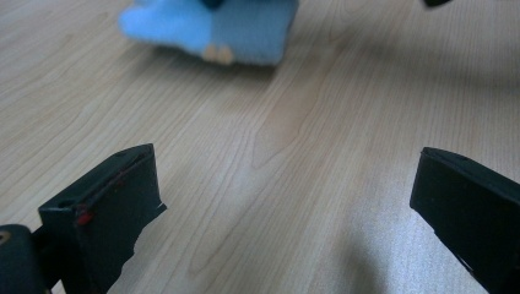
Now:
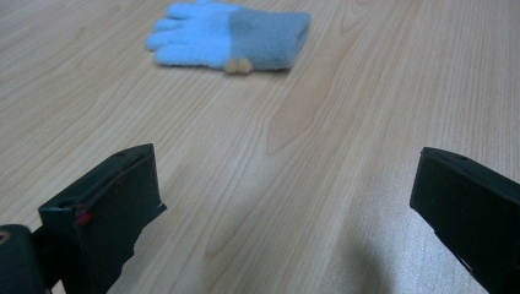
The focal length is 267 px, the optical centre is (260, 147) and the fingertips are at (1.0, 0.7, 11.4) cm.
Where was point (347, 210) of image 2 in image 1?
[332, 223]
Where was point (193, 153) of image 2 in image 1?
[178, 167]
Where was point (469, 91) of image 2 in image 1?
[454, 102]
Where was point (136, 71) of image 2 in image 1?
[122, 81]
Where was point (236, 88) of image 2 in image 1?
[222, 100]
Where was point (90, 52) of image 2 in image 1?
[76, 60]
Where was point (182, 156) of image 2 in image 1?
[167, 169]
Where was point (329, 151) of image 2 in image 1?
[314, 164]
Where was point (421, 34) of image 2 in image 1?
[408, 44]
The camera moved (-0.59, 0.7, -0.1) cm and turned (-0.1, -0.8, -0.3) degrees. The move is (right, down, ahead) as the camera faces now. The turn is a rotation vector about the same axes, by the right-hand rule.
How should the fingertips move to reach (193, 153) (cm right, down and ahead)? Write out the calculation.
In image 1: (178, 167)
Lens distortion: small
Corrected for the turn = (178, 167) rotated by (0.1, 0.8, 0.3) degrees = (182, 166)
Disparity in y = 166 - 153 = 13 px
Pixels from centre = 166 - 147 = 19 px
Depth = (focal length · move down - pixels from centre · move ahead) / disparity = (267 · 0.7 - 19 · (-0.1)) / 13 = (186.9 - (-1.9)) / 13 = 188.8 / 13 = 14.5 cm
Right of the camera = (x - centre x) · depth / focal length = (193 - 260) · 14.5 / 267 = -3.6 cm
Down from the camera = (y - centre y) · depth / focal length = (153 - 147) · 14.5 / 267 = 0.3 cm
From the fingertips = (right, down, depth) - fingertips = (-3.6, 0.3, 14.5) - (1.0, 0.7, 11.4) = (-4.6, -0.4, 3.1) cm
Between the fingers? no
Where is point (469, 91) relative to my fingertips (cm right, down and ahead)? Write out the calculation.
In image 1: (454, 102)
Lens distortion: small
Corrected for the turn = (454, 102) rotated by (0.1, 0.8, 0.3) degrees = (460, 102)
Disparity in y = 102 - 91 = 11 px
Pixels from centre = 102 - 147 = -45 px
Depth = (focal length · move down - pixels from centre · move ahead) / disparity = (267 · 0.7 - (-45) · (-0.1)) / 11 = (186.9 - 4.5) / 11 = 182.4 / 11 = 16.6 cm
Right of the camera ≈ 13.2 cm
Down from the camera ≈ -3.5 cm
From the fingertips = (right, down, depth) - fingertips = (13.2, -3.5, 16.6) - (1.0, 0.7, 11.4) = (12.2, -4.2, 5.2) cm
Between the fingers? no
